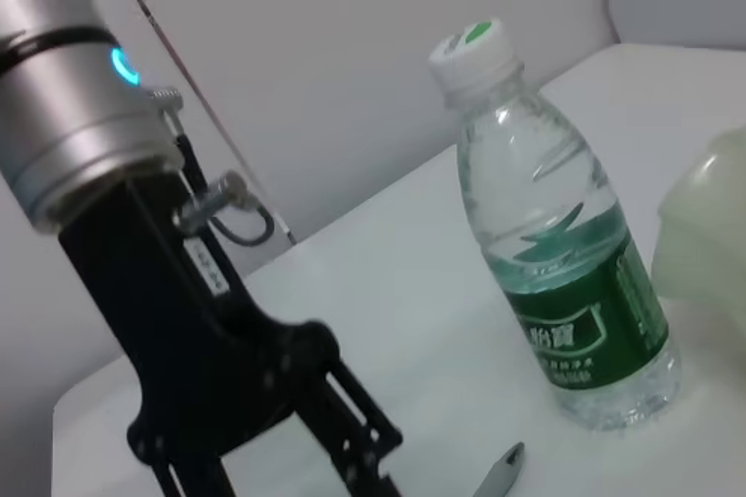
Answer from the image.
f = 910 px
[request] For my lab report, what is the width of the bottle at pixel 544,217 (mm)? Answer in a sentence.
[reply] It measures about 58 millimeters.
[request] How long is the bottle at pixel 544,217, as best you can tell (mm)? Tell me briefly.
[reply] Approximately 180 millimeters.
